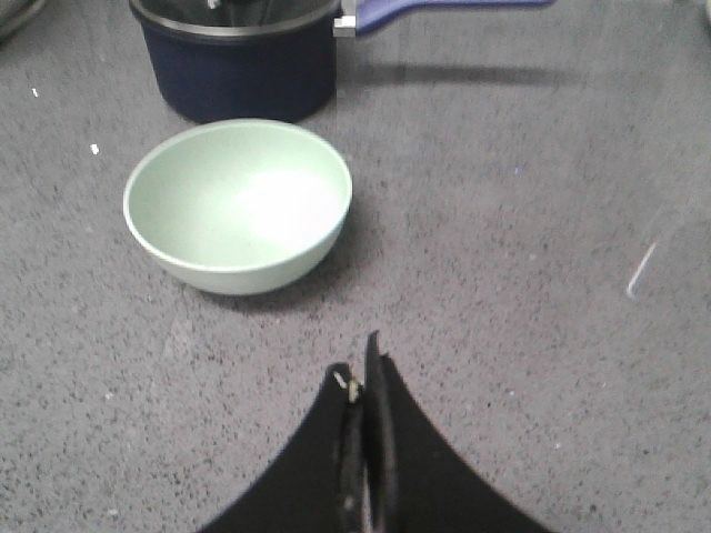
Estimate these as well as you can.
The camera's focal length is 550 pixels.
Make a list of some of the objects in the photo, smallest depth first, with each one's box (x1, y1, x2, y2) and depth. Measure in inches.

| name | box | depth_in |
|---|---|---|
| light green bowl | [123, 120, 352, 295] | 15.4 |
| dark blue pot | [133, 10, 336, 122] | 16.9 |

